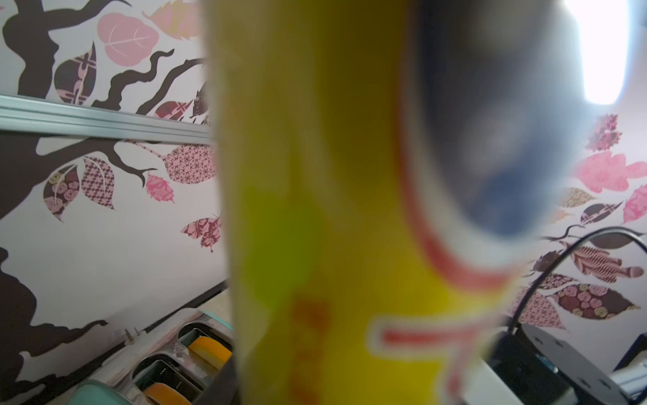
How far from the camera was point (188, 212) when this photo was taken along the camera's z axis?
512mm

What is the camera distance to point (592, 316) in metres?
0.596

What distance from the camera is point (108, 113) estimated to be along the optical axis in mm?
287

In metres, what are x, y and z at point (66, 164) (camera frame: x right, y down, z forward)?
(-0.326, -0.045, 0.303)

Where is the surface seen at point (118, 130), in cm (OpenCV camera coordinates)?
(-26.0, -8.6, 30.1)

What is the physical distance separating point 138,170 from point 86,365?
351 mm

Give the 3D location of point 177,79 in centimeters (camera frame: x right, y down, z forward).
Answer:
(-22.2, -17.6, 35.9)

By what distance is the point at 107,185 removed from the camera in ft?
1.163

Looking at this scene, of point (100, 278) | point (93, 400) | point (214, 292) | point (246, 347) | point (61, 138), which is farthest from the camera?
point (214, 292)

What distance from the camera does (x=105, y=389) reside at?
26.2 centimetres

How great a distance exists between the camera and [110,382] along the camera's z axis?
267 millimetres

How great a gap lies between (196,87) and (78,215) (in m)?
0.245

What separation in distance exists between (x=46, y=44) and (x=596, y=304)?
1098 millimetres

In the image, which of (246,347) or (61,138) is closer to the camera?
(246,347)

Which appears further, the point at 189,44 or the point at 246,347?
the point at 189,44

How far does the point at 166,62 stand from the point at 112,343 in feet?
1.649

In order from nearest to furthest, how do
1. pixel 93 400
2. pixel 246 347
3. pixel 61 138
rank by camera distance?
pixel 246 347 < pixel 93 400 < pixel 61 138

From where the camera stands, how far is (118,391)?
26.3 centimetres

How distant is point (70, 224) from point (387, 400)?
0.458 metres

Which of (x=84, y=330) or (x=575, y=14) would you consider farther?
(x=84, y=330)

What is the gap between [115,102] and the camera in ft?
1.011

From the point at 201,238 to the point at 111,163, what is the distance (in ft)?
0.907

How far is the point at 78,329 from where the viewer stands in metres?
0.412
